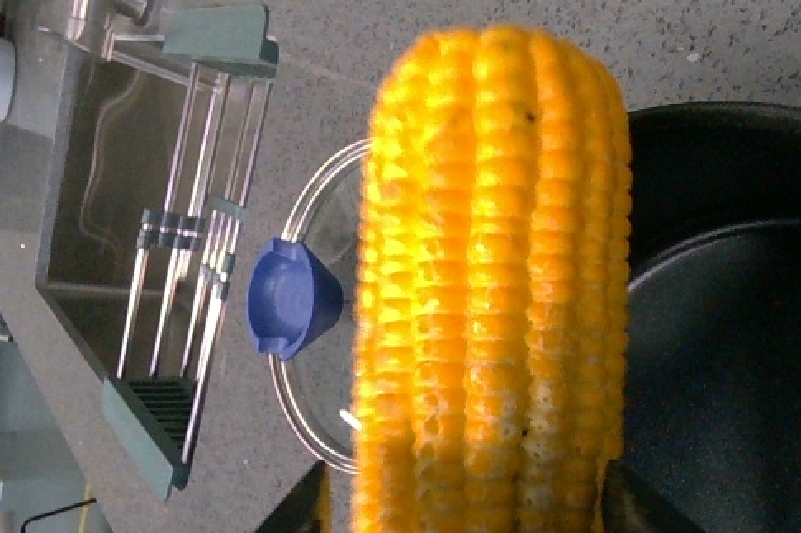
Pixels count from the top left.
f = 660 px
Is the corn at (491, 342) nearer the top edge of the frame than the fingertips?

Yes.

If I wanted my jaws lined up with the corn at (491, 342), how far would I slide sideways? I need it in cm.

The lateral move that lines the hand up with the corn at (491, 342) is 0.6 centimetres to the right.

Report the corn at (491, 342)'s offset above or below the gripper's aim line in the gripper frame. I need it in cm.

To bring the jaws onto the corn at (491, 342) vertically in the wrist view, the gripper should travel 1.7 centimetres up.

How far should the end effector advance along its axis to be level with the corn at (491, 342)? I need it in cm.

Counting only the direction the gripper points, the corn at (491, 342) is ahead of the jaw tips by 1.1 centimetres.

